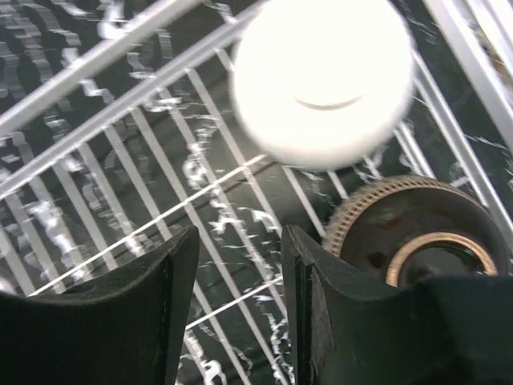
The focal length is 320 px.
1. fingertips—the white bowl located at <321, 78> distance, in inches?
approximately 3.3 inches
